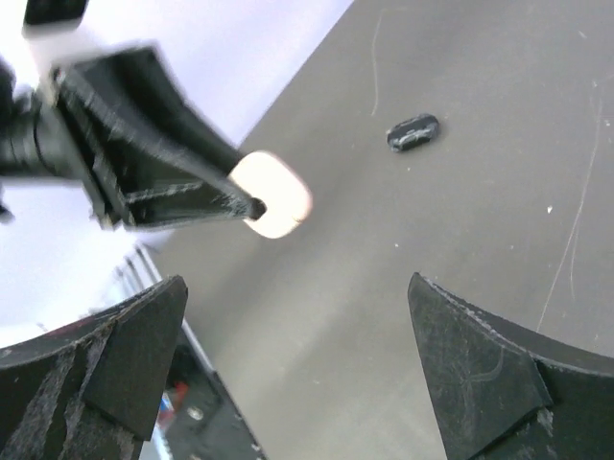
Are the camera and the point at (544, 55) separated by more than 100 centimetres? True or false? False.
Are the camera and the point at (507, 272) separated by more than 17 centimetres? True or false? True.
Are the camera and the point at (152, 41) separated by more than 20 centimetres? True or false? True.
